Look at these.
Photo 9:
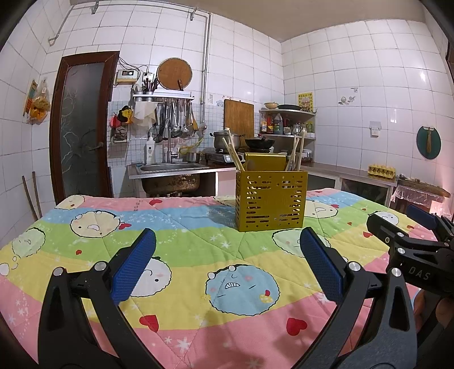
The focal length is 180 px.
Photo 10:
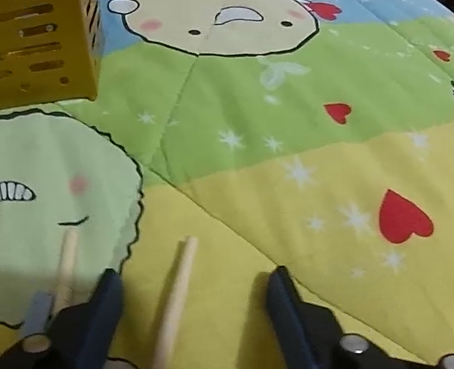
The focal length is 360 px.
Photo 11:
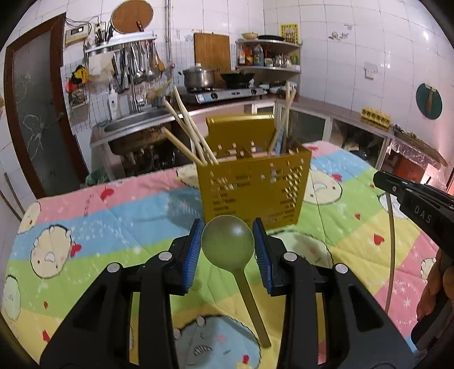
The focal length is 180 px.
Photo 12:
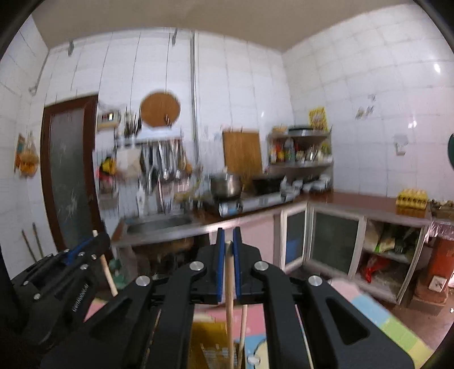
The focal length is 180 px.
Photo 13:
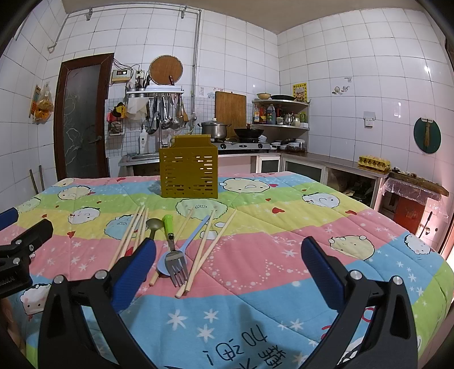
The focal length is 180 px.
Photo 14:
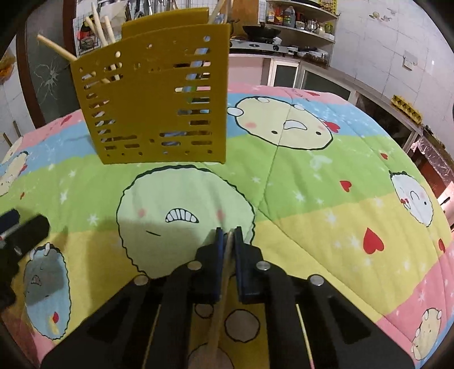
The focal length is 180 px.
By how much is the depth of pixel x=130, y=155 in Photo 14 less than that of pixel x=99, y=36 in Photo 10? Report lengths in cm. 3.2 cm.
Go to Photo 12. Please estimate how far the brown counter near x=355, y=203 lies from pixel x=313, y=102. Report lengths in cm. 130.8 cm.
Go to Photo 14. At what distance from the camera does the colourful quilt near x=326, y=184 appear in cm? 15.1 cm.
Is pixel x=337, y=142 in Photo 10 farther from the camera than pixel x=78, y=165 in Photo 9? Nope.
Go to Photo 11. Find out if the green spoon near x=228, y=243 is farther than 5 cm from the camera Yep.
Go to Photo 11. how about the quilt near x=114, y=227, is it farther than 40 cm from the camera Nope.
